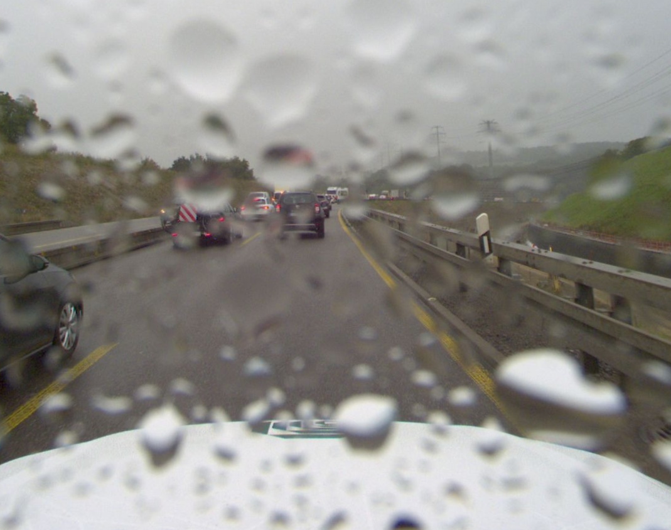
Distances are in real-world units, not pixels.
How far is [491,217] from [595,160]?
1208mm

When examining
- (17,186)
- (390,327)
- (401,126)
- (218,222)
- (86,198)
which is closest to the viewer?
(390,327)

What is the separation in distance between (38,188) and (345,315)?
46.4 metres

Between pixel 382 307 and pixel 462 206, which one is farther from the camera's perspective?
pixel 382 307

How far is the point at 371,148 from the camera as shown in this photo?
1229 inches

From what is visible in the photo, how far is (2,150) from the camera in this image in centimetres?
5077

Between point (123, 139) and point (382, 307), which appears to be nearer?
point (382, 307)

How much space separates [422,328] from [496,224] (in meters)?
1.39

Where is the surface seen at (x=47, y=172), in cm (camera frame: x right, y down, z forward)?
(-2627, -827, 5294)

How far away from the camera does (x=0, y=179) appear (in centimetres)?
4278

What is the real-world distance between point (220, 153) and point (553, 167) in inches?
480

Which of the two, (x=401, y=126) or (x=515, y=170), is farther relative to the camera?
(x=401, y=126)

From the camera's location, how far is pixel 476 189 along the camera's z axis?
22.5 feet

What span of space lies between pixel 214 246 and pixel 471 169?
11.5 m

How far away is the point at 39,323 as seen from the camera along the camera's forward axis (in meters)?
5.23

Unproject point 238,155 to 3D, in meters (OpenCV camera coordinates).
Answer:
(-2.79, -3.06, 16.82)

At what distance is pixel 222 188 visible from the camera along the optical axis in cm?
1702

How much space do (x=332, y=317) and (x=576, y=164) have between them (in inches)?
130

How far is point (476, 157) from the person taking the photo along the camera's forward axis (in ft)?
22.2

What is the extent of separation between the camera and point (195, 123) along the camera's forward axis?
1662cm

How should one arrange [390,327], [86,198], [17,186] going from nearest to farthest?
1. [390,327]
2. [17,186]
3. [86,198]

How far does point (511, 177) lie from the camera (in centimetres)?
677

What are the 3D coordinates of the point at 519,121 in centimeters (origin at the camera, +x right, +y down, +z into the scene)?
(199, -156, 667)
